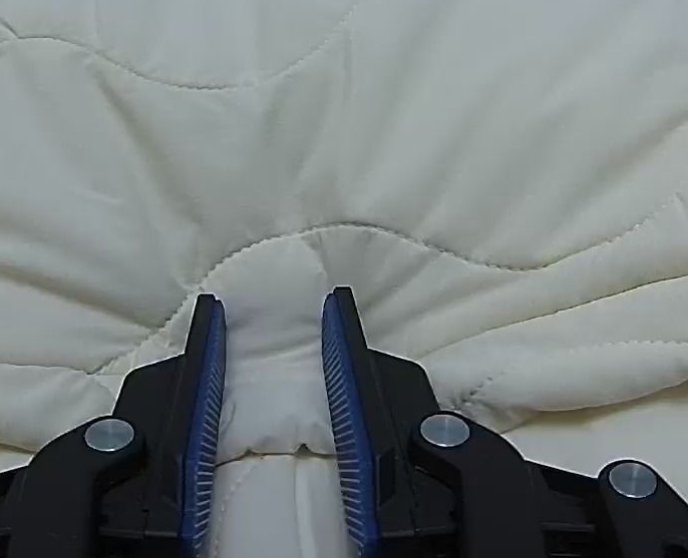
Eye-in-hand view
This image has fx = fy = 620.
viewer distance to point 18,99: 0.129 metres
depth diff point 563,316 - point 161,464: 0.034 metres
depth to point 263,365: 0.115 metres
d(point 179,312, point 161,464): 0.047 metres
distance from camera to point 179,312: 0.120 metres
camera depth of point 261,281: 0.122 metres
viewer distance to point 24,286: 0.116 metres
